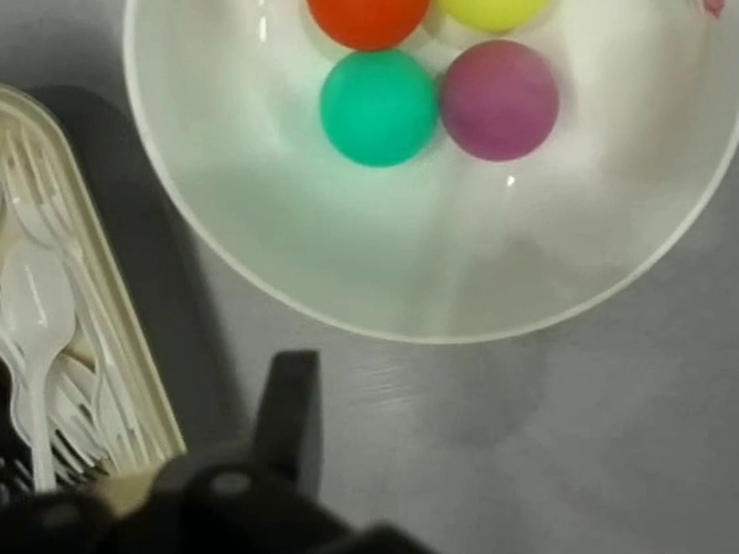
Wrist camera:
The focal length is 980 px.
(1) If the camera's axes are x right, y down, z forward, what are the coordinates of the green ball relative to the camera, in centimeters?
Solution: (-0.3, -4.8, 31.9)
